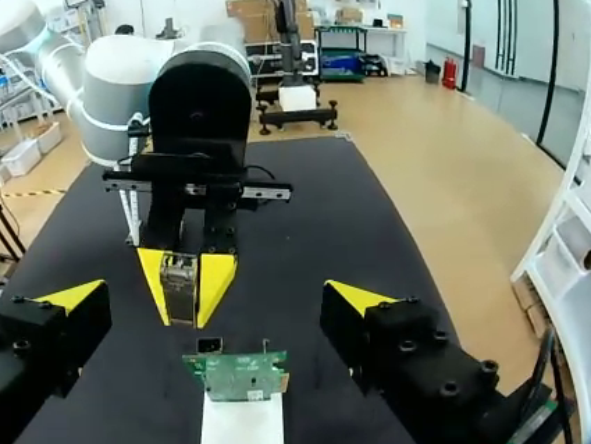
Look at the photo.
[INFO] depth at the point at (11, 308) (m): 0.052
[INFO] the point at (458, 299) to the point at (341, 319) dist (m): 1.361
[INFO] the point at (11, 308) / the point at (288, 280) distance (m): 0.352
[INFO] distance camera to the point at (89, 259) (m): 0.388
